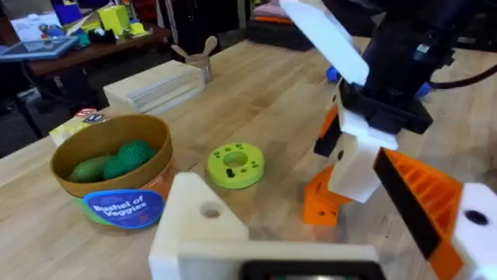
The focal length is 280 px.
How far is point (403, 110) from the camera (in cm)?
22.5
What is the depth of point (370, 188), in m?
0.247
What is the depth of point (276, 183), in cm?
41.2
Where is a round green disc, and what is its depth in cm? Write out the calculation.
Location: (235, 160)
Endpoints: (207, 166), (263, 166)
Apparent size = 263 - 207 = 56 px
Physical size ≈ 8.4 cm
Depth = focal length * physical size / apparent size = 280 * 8.4 / 56 = 42.0 cm
